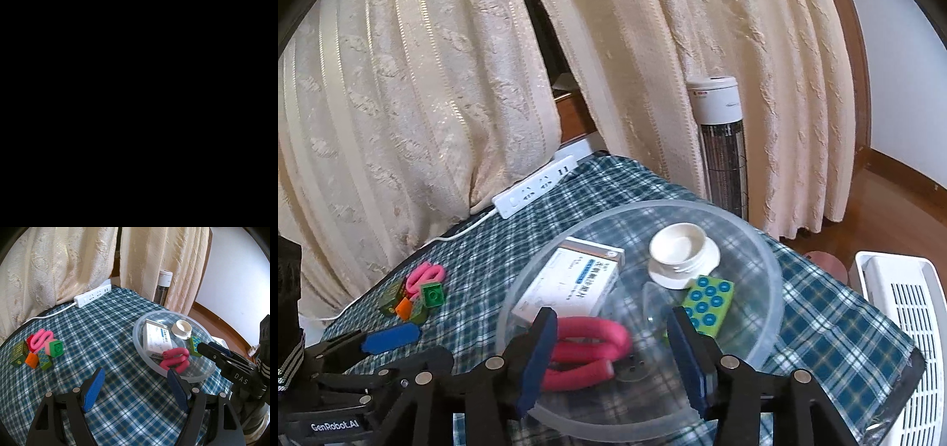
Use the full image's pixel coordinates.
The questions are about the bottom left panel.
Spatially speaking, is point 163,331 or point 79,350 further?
point 163,331

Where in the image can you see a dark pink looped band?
(175, 358)

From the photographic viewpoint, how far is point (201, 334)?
0.925 ft

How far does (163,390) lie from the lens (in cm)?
17.4

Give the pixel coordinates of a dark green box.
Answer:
[18,353]

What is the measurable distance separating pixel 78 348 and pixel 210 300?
262.7 cm

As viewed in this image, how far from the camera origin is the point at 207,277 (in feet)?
5.126

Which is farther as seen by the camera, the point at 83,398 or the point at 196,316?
the point at 196,316

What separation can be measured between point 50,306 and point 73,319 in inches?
6.60

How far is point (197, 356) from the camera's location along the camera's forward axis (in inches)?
9.21

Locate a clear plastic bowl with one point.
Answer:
(199, 375)

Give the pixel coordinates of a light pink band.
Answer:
(41, 338)

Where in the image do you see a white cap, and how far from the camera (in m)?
(183, 329), 0.283 m

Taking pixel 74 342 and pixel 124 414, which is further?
pixel 74 342

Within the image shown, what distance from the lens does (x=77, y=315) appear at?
310 mm

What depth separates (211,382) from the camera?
18.1 centimetres

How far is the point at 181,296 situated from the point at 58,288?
47.01 inches

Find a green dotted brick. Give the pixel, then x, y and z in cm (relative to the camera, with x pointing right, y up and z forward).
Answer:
[194,345], at (15.3, -1.1, 23.7)

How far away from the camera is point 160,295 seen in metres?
0.620

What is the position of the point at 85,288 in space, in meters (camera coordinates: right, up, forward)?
(-0.180, 0.193, 0.310)

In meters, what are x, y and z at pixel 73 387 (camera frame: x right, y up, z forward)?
(-0.118, -0.088, 0.158)

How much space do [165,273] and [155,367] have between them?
1.848 ft

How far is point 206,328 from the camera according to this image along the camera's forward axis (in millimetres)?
1659
